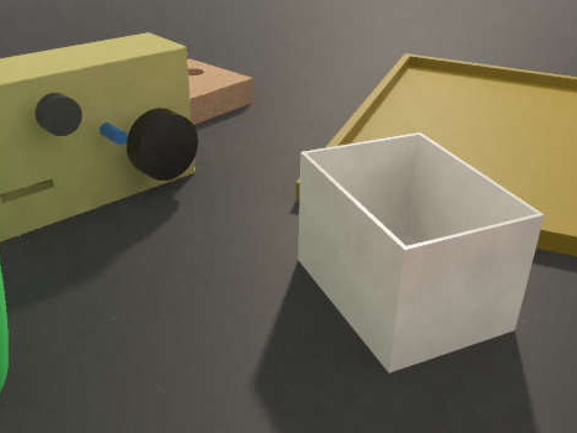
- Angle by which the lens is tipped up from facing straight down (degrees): 60 deg
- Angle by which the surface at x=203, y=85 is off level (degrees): 1 deg
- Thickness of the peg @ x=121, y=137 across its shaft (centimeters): 0.8 centimetres
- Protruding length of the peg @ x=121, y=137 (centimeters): 1.6 centimetres
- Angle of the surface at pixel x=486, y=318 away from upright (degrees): 0 deg
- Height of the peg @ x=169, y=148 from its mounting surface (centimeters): 1.4 centimetres
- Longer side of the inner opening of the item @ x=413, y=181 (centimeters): 9.4 centimetres
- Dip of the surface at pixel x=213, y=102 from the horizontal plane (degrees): 90 deg
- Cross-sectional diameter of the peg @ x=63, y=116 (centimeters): 2.2 centimetres
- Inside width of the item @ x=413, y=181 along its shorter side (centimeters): 6.9 centimetres
